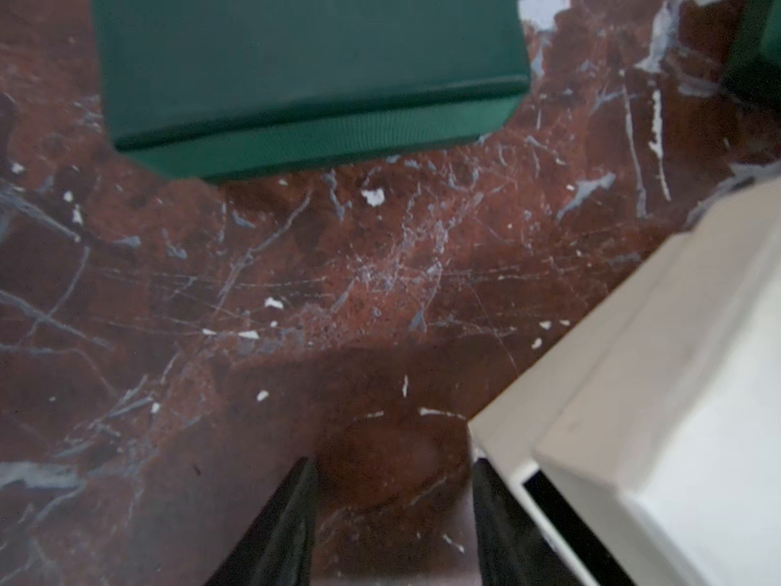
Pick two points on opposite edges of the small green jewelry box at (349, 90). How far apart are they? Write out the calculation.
Actual size ≈ 8.2 cm
Edge pixels: (103, 90), (527, 90)
Size in pixels = 527 - 103 = 424 px
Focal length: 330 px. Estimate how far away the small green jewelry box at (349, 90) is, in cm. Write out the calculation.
Depth = focal length * actual size / size in pixels = 330 * 8.2 / 424 = 6.4 cm
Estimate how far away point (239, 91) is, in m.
0.063
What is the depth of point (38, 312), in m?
0.094
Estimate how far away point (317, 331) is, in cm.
9.9
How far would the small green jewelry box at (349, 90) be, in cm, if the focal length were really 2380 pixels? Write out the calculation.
Depth = focal length * actual size / size in pixels = 2380 * 8.2 / 424 = 46.0 cm
